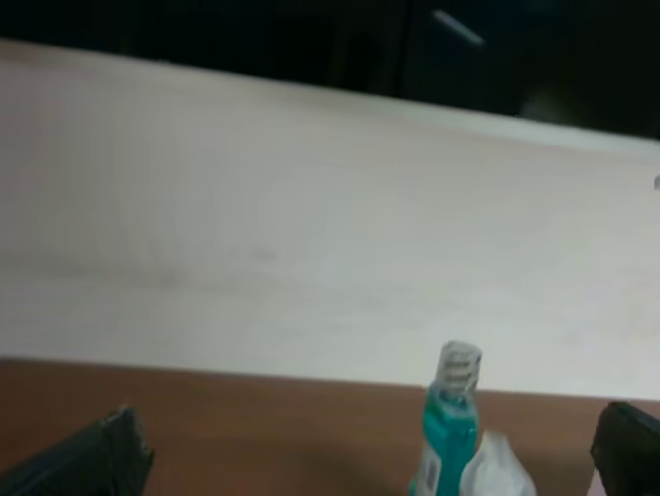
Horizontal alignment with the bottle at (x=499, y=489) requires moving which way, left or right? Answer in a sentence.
To center on the bottle at (x=499, y=489), the arm must translate right.
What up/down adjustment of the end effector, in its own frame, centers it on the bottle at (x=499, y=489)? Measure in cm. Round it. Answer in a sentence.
For the arm to point straight at the bottle at (x=499, y=489), its up/down shift in gripper coordinates is 12 cm down.
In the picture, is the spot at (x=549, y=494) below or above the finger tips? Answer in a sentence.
The spot at (x=549, y=494) appears below the finger tips in the picture.
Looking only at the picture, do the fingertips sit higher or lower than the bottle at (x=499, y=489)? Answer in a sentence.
In the picture, the fingertips appear higher than the bottle at (x=499, y=489).
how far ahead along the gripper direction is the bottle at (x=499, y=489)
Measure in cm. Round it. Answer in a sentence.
Depth-wise, along the approach, the bottle at (x=499, y=489) lies in front of the fingers by 8 cm.
